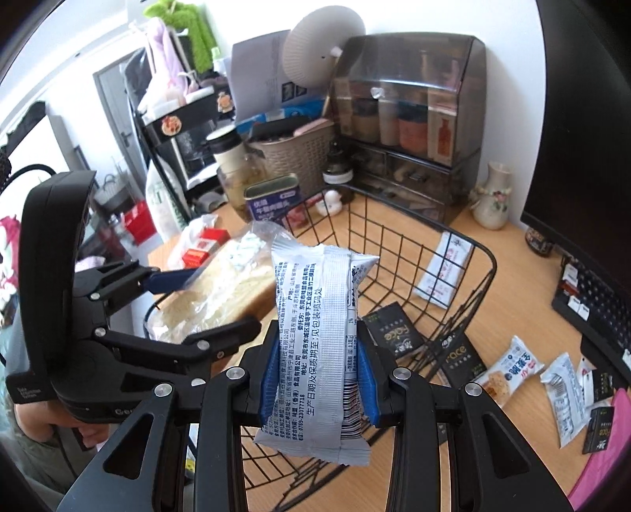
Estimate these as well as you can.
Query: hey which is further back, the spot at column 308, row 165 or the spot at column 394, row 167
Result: The spot at column 308, row 165 is further away.
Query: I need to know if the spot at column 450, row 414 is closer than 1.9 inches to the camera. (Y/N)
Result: N
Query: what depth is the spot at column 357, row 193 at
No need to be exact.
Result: Its depth is about 19 inches.
